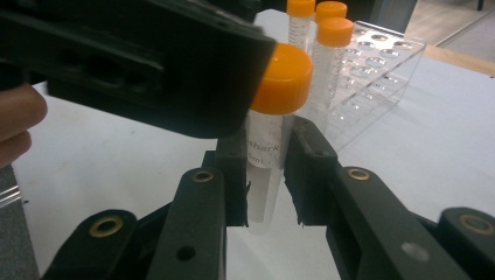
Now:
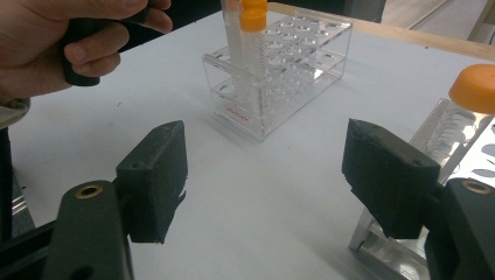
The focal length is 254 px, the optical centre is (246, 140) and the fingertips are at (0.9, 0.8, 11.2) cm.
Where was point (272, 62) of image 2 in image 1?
[340, 83]
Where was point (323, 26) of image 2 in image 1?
[390, 43]
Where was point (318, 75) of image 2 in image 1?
[376, 99]
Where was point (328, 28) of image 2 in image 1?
[396, 47]
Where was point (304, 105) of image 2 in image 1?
[359, 133]
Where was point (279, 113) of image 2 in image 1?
[333, 142]
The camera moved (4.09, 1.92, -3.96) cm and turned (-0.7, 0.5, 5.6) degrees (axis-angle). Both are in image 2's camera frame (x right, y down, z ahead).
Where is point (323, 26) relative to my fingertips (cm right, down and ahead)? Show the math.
Match in image 1: (390, 43)
Lens distortion: small
With the camera's turn undone = (390, 43) rotated by (0.7, -0.5, -5.6) degrees = (378, 26)
Shift in x = 378 - 323 = 55 px
Pixels from centre = 378 - 246 = 132 px
Depth = (focal length * move right - pixels from centre * move ahead) / shift = (254 * 4.09 - 132 * (-3.96)) / 55 = (1038.86 - (-522.72)) / 55 = 1561.58 / 55 = 28.4 cm
Right of the camera ~ 8.7 cm
Down from the camera ~ -12.9 cm
Offset = (right, down, depth) - fingertips = (8.7, -12.9, 28.4) - (0.9, 0.8, 11.2) = (7.8, -13.7, 17.2) cm
Between the fingers? no
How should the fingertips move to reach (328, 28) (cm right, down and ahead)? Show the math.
Match in image 1: (396, 47)
Lens distortion: small
With the camera's turn undone = (396, 47) rotated by (0.7, -0.5, -5.6) degrees = (384, 30)
Shift in x = 384 - 328 = 56 px
Pixels from centre = 384 - 246 = 138 px
Depth = (focal length * move right - pixels from centre * move ahead) / shift = (254 * 4.09 - 138 * (-3.96)) / 56 = (1038.86 - (-546.48)) / 56 = 1585.34 / 56 = 28.3 cm
Right of the camera = (x - centre x) * depth / focal length = (328 - 246) * 28.3 / 254 = 9.1 cm
Down from the camera = (y - centre y) * depth / focal length = (28 - 140) * 28.3 / 254 = -12.5 cm
Offset = (right, down, depth) - fingertips = (9.1, -12.5, 28.3) - (0.9, 0.8, 11.2) = (8.2, -13.3, 17.1) cm
Between the fingers? no
